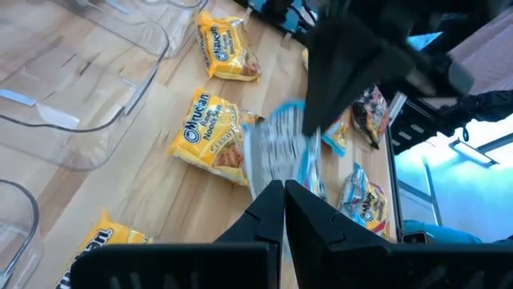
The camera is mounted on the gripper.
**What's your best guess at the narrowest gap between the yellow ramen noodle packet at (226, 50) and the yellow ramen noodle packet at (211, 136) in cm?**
6

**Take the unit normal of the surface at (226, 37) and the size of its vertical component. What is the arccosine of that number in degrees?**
16

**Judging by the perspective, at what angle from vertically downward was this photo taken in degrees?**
41

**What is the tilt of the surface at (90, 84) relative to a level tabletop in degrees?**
0

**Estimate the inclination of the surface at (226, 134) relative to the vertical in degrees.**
82

